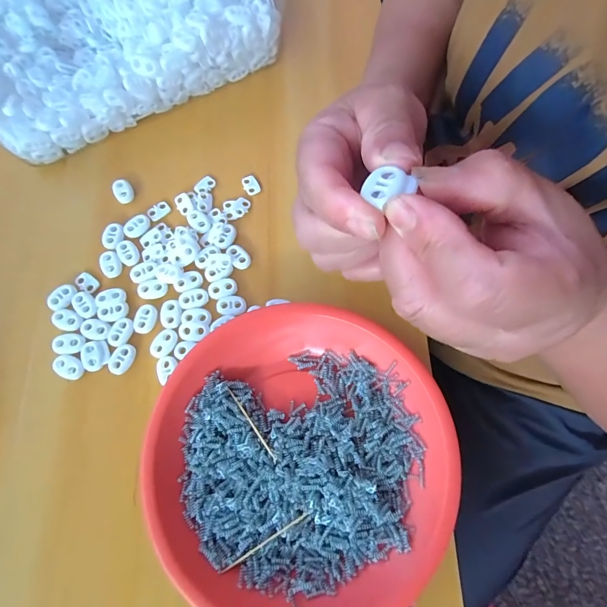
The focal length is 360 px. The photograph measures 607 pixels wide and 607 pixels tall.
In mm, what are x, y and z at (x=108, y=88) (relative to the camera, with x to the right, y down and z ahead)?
(-157, -173, 290)

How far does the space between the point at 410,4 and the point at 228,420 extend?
0.325m

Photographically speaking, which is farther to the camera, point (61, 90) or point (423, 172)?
point (61, 90)

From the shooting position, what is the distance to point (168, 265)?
0.281 meters

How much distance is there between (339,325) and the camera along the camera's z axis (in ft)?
0.844

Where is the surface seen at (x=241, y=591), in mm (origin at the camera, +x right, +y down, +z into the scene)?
(-37, 169, 211)

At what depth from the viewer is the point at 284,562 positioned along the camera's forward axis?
22.3 centimetres

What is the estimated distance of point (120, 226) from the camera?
29.4 cm

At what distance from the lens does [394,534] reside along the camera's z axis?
222 mm

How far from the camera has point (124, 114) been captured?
0.307m

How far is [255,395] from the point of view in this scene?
257 mm

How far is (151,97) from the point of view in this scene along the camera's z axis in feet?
1.004

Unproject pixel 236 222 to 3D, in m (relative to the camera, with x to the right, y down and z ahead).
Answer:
(-0.056, -0.068, 0.302)

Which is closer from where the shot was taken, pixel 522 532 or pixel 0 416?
pixel 0 416

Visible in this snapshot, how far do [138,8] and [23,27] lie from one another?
104mm

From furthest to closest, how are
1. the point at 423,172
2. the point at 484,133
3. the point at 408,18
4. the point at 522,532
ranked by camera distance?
the point at 522,532, the point at 408,18, the point at 484,133, the point at 423,172

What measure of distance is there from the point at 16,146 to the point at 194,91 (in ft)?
0.498

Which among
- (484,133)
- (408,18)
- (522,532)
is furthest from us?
(522,532)

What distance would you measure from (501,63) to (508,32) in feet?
0.045

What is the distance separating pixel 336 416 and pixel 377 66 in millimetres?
232

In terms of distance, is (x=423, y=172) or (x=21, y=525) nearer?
(x=423, y=172)

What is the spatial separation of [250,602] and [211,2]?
44.4cm

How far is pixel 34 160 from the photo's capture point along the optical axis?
0.301 meters
